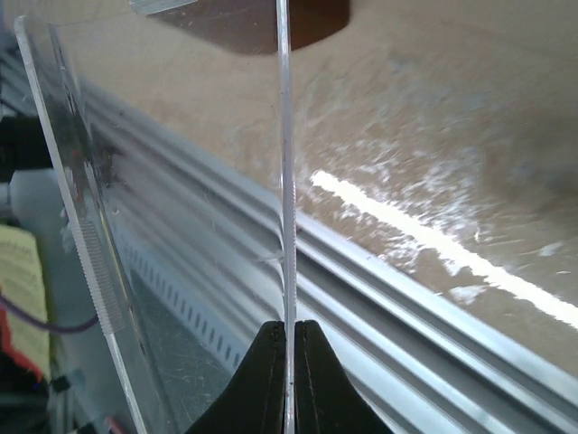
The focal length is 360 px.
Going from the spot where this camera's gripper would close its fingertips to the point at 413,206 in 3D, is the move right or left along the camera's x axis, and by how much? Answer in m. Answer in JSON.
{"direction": "right", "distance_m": 0.062}

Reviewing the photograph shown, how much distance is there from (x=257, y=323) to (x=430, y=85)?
0.202 m

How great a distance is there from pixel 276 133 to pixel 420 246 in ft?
0.364

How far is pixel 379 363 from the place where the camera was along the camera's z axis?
0.209 m

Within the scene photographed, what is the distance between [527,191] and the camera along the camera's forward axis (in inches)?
5.71

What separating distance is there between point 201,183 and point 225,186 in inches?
1.13

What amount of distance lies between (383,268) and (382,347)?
0.049 m

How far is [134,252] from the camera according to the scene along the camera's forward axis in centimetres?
38.0

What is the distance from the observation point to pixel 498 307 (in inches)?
6.32

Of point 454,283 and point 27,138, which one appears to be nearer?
point 454,283

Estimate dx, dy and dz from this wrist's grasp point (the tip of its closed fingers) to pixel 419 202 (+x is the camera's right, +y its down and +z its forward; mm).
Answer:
(64, -40, 80)

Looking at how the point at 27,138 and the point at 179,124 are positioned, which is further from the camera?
the point at 27,138

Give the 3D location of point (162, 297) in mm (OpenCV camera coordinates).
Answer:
(-129, 84, 358)

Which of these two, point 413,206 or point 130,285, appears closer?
point 413,206

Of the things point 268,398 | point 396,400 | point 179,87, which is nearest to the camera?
point 268,398

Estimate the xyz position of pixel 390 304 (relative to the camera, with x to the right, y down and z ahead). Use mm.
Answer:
(57, 50, 197)

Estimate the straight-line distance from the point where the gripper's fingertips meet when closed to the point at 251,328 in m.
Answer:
0.193

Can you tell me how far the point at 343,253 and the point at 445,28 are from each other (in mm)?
124

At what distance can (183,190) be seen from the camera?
0.304 meters

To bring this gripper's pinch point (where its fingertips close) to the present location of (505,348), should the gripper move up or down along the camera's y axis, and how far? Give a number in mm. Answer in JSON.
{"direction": "down", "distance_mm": 29}

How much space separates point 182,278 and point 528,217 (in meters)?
0.276

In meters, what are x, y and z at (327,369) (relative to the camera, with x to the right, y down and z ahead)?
(0.007, 0.028, 0.065)

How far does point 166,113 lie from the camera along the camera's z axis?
29.7 centimetres

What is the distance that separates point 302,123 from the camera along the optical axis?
0.212m

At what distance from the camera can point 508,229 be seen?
152 millimetres

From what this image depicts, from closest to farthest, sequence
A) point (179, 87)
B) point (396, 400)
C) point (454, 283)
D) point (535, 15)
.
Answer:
point (535, 15) < point (454, 283) < point (396, 400) < point (179, 87)

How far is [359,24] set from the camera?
0.178 meters
